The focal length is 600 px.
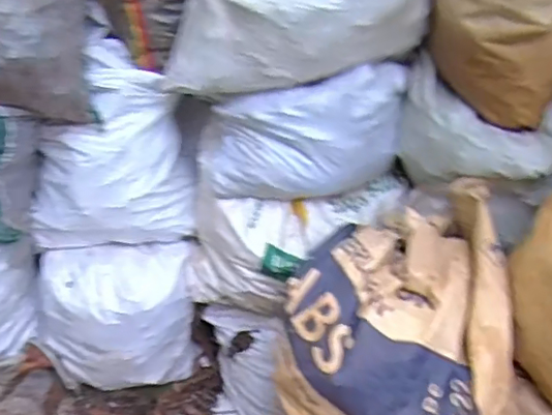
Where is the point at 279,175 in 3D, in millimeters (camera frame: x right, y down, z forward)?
(6, -52, 966)

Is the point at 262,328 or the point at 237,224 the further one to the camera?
the point at 262,328

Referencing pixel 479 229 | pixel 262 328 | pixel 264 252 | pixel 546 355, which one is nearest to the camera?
pixel 546 355

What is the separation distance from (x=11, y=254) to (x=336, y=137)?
0.594 meters

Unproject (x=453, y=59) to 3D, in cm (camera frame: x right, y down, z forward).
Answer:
(26.8, -22.3, 90.5)

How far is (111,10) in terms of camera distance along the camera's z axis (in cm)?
99.2

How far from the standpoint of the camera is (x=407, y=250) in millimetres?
900

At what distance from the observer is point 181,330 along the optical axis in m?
1.170

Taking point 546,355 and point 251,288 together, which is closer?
point 546,355

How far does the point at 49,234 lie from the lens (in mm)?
1097

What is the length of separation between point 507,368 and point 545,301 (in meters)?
0.109

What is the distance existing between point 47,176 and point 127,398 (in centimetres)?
50.9

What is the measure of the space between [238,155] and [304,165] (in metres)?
0.111

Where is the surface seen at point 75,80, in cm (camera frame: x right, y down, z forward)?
(-30.2, -19.2, 90.7)

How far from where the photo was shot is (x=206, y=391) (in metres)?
1.317

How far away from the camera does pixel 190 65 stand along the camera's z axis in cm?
94.1

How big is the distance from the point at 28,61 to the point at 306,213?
493 mm

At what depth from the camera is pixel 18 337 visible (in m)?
1.183

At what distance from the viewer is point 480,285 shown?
851 mm

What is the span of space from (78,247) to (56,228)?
64mm

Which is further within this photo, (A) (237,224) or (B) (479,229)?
(A) (237,224)

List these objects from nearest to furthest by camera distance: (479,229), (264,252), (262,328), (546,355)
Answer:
(546,355)
(479,229)
(264,252)
(262,328)

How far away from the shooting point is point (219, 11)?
879 mm
